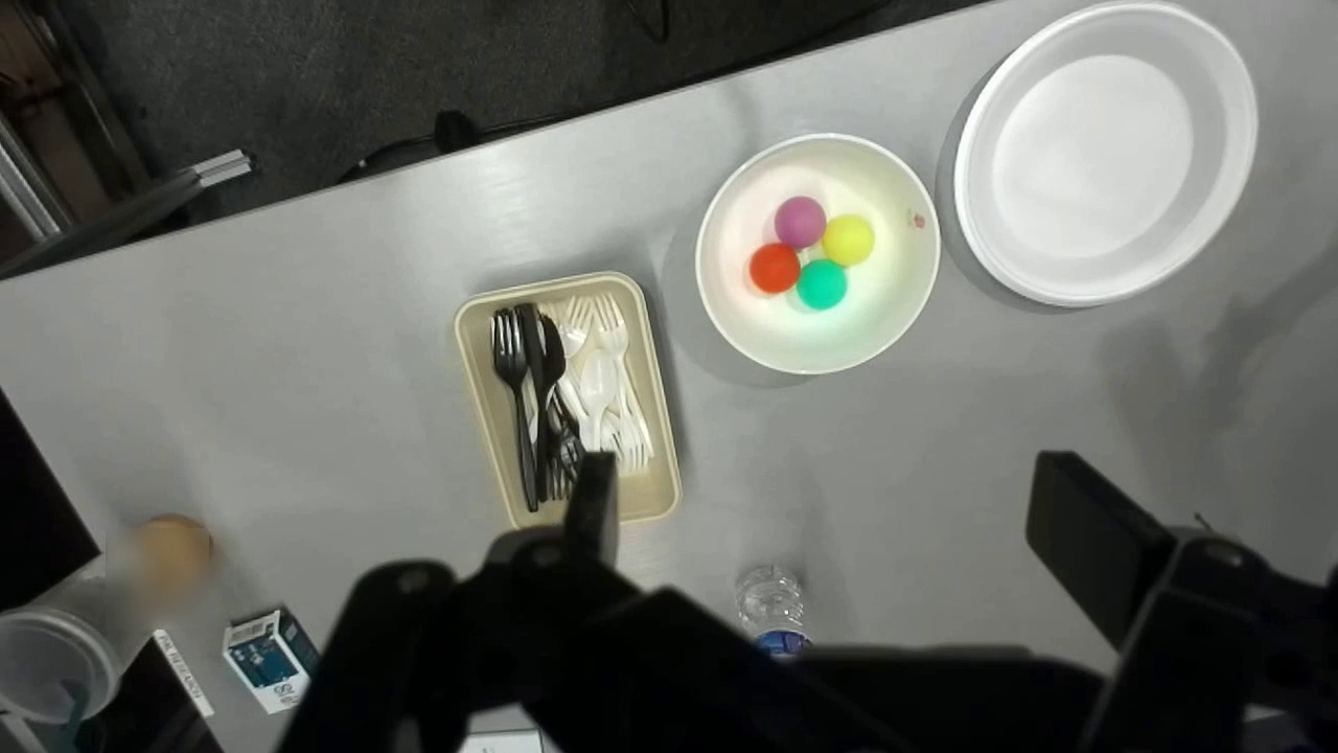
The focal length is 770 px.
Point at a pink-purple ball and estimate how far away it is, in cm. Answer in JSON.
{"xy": [801, 223], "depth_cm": 58.4}
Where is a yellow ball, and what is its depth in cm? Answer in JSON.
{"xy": [848, 242], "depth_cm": 58.6}
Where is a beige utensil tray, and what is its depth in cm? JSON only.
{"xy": [667, 477], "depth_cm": 67.9}
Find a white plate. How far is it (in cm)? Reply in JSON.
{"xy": [1235, 158], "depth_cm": 58.1}
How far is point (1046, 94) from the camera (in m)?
0.58
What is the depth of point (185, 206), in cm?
140.3
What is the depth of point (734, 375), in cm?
67.2
